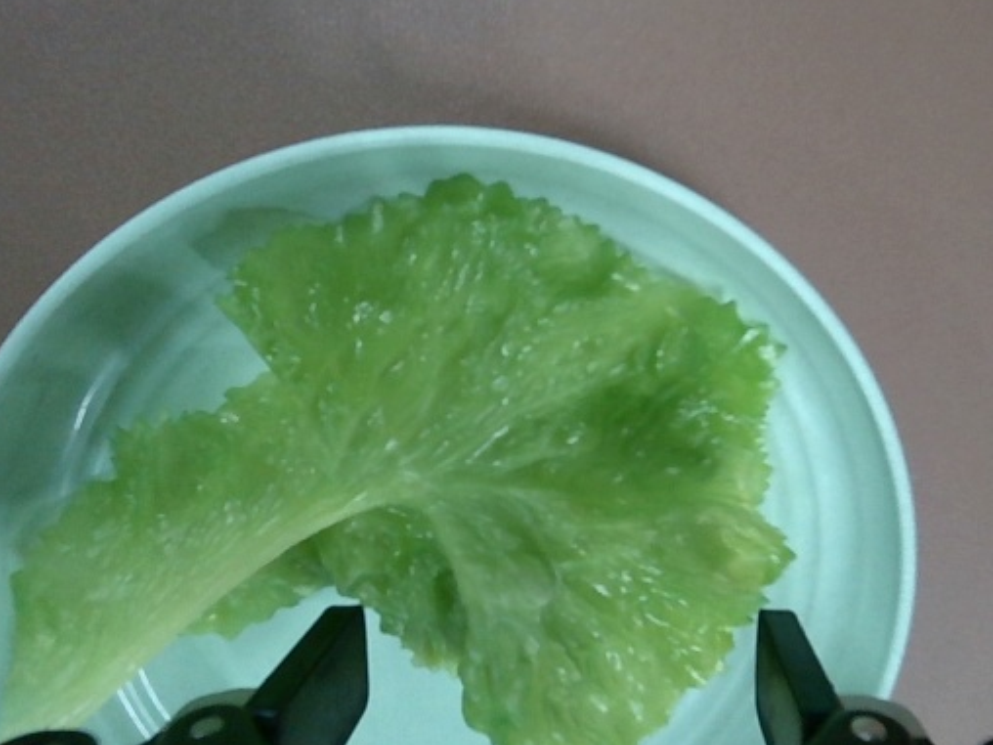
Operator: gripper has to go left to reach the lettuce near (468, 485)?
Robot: yes
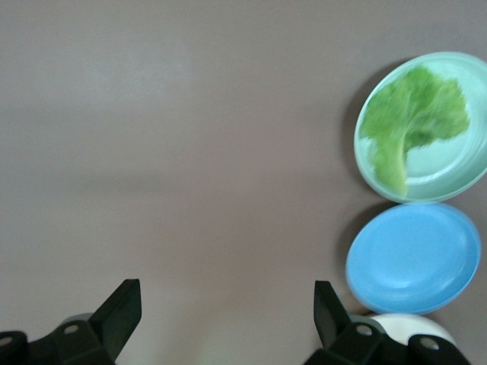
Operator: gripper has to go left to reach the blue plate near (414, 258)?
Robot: no
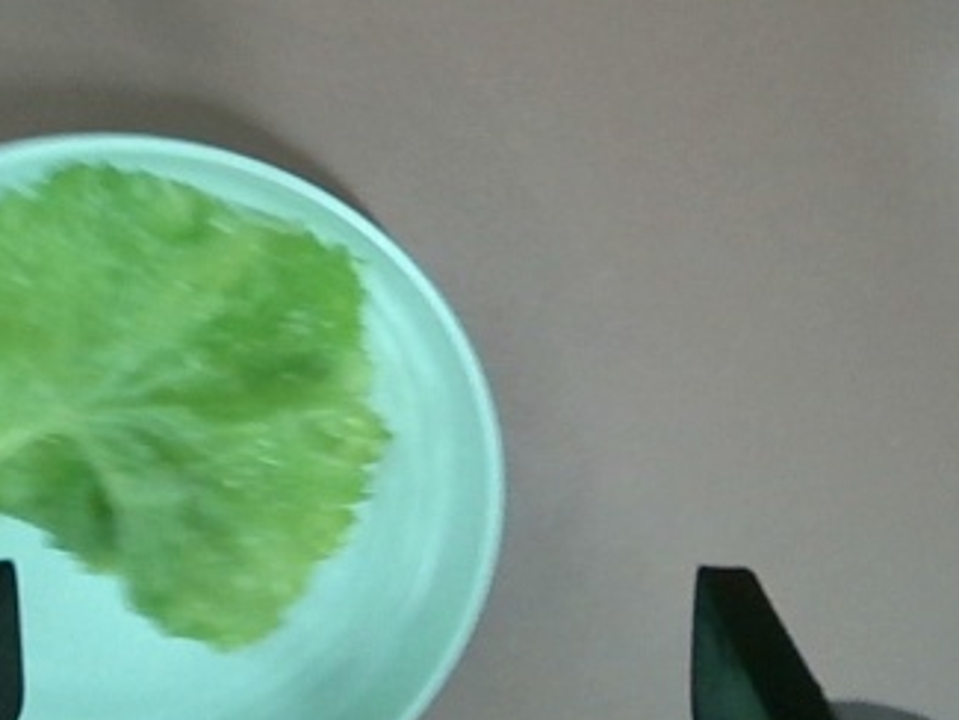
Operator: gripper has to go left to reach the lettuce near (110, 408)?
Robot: yes
